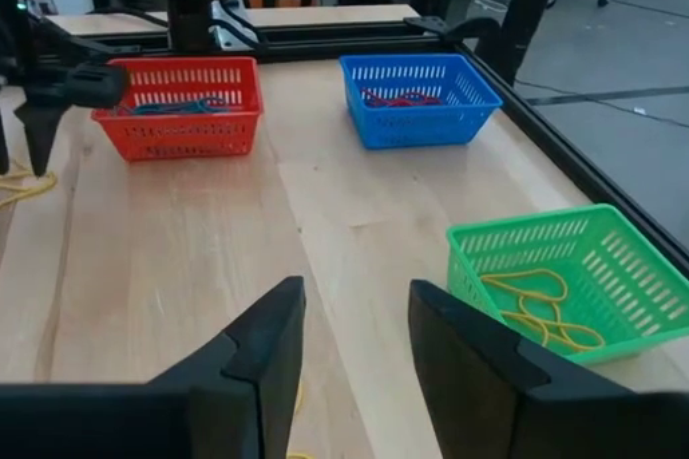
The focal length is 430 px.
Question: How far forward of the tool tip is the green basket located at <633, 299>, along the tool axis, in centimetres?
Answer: 19.1

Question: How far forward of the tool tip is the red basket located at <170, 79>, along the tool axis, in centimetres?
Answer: 39.6

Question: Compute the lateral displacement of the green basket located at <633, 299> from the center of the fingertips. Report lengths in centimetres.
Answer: 23.0 to the right

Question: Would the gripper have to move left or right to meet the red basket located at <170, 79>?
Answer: left

